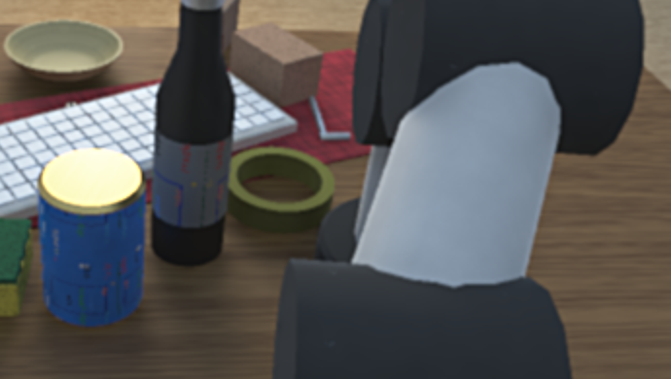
estimated 3D distance, the point at x=59, y=41 to the point at x=395, y=220 = 65.4cm.
the point at x=273, y=226 distance from lens = 72.3cm.
closer one (the point at x=395, y=220, the point at x=104, y=100) = The point at x=395, y=220.
camera distance the box at x=275, y=65 minus the point at x=572, y=302 = 16.2cm.
depth at the bowl at x=63, y=49 = 93.6cm.
